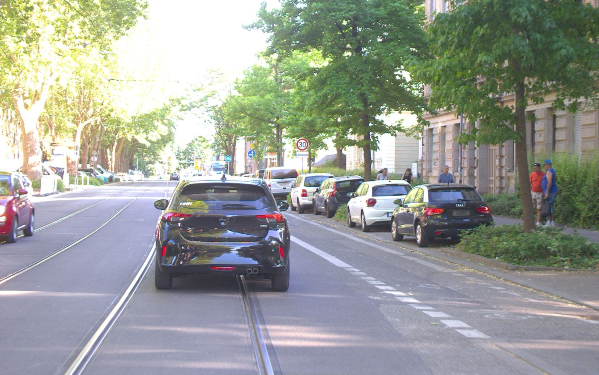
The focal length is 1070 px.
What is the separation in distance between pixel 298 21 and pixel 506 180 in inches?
383

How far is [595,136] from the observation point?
104 feet

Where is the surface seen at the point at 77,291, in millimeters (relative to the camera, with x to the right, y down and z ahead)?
(-2722, 1321, 13252)

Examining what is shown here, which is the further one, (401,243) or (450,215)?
(401,243)

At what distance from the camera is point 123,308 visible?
11780 millimetres

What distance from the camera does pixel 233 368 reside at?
829cm

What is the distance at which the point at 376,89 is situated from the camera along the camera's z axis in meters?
33.4

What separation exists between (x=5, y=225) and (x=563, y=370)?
618 inches

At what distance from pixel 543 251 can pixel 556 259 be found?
0.36 metres

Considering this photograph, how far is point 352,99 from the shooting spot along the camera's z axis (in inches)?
1312

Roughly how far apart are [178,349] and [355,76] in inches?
1004

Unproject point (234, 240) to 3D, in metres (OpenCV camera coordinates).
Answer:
(-0.74, 0.67, 12.58)

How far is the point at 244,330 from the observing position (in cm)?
1028

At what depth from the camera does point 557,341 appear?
33.5 feet

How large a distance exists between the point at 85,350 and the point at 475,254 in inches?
504

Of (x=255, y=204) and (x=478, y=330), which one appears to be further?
(x=255, y=204)

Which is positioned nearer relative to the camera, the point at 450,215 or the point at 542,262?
the point at 542,262

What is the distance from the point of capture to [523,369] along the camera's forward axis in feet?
28.7

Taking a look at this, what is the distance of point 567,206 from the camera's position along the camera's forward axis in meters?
29.5

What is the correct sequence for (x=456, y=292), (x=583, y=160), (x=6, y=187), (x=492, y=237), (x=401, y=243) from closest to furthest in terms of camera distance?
1. (x=456, y=292)
2. (x=492, y=237)
3. (x=6, y=187)
4. (x=401, y=243)
5. (x=583, y=160)

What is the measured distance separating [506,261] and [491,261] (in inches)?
32.5

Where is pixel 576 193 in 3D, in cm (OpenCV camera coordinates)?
(746, 25, 2860)

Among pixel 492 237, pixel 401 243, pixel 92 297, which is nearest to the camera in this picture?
pixel 92 297
